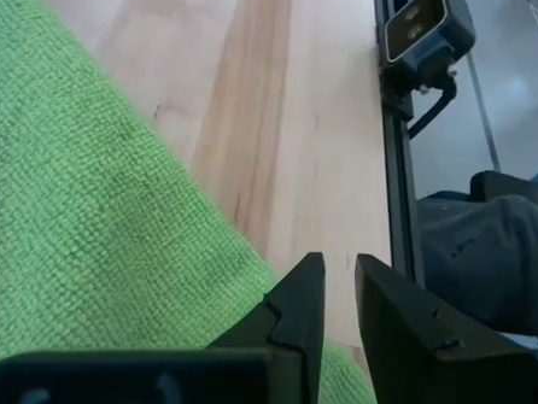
1. how far forward must the claw go to be level with the black frame rail seen at (396, 138)
A rough figure will do.
Looks like 13 centimetres.
2. Estimate the sideways and vertical offset of the black frame rail seen at (396, 138) from the gripper's line of sight. A rough figure will do.
Needs 4 centimetres to the right and 1 centimetre up to point at the black frame rail seen at (396, 138).
